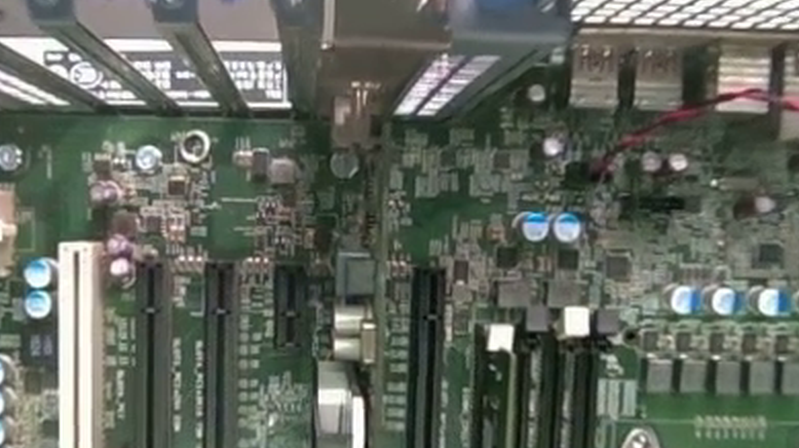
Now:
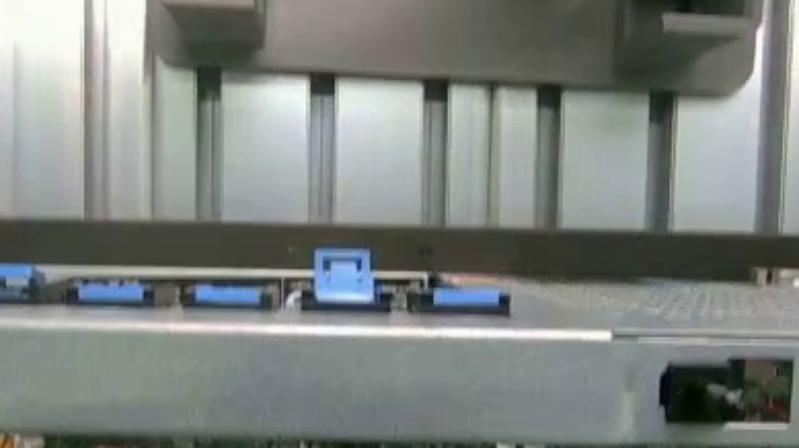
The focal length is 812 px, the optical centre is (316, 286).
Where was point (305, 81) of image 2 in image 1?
out of view
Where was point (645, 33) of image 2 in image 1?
out of view
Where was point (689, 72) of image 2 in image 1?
out of view
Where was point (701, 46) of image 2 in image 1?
out of view
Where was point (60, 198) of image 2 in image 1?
out of view
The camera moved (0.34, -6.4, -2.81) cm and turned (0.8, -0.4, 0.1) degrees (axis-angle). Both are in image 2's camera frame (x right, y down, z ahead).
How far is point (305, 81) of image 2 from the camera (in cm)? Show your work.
In image 1: out of view, so can't triangulate
Depth ≈ 28.3 cm
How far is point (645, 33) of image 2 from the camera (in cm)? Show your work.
In image 1: out of view, so can't triangulate
Depth ≈ 25.4 cm
